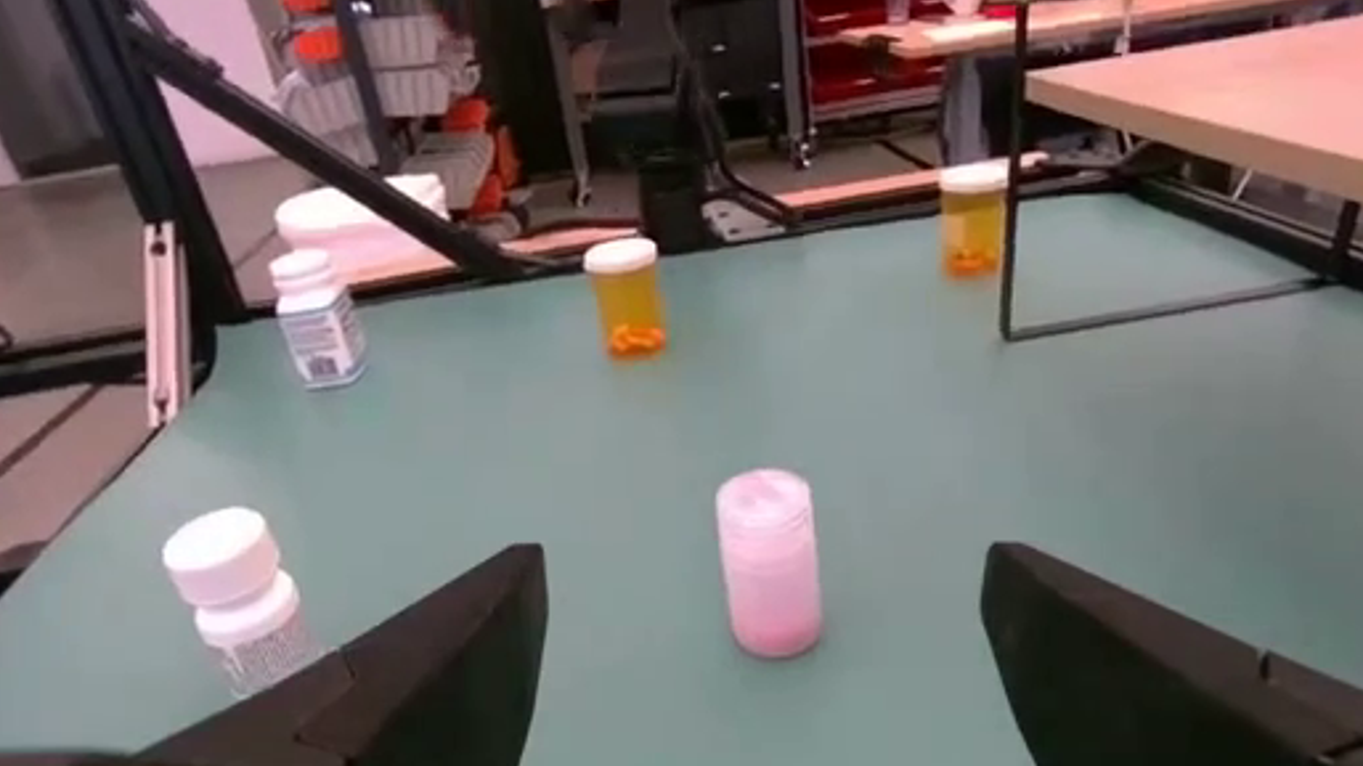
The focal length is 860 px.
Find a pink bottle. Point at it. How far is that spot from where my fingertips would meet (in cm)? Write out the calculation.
Where the fingertips would meet: pixel (764, 574), depth ~ 10.9 cm
Pink bottle: pixel (772, 563), depth ~ 28.5 cm
Ahead = object depth - fingertip depth = 28.5 - 10.9 = 17.6 cm
Right of the fingertips ~ 2.0 cm
Down from the fingertips ~ 2.6 cm
Distance = sqrt(ahead**2 + right**2 + down**2) = sqrt(17.6**2 + 2.0**2 + 2.6**2) = 17.9 cm
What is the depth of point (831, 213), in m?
0.72
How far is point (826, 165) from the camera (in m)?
3.58
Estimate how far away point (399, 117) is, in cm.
253.6
